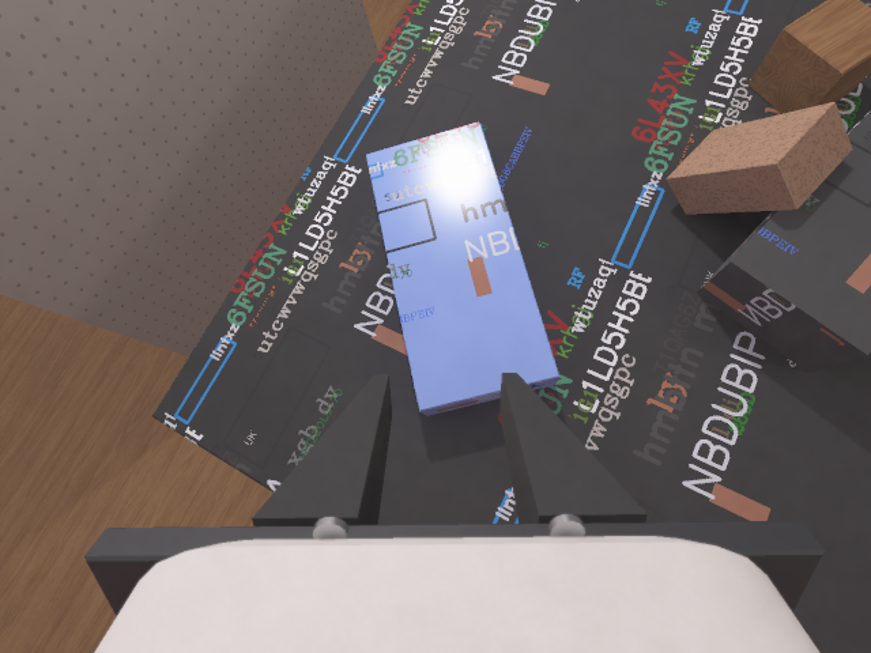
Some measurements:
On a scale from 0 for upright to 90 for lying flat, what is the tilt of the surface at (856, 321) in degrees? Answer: approx. 90 degrees
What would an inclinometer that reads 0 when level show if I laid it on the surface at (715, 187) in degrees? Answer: approx. 90 degrees
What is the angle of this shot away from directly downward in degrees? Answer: approx. 19 degrees
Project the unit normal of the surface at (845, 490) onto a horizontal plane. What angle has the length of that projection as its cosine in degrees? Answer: approx. 90 degrees
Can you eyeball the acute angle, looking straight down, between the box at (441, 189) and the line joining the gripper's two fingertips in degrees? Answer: approx. 78 degrees
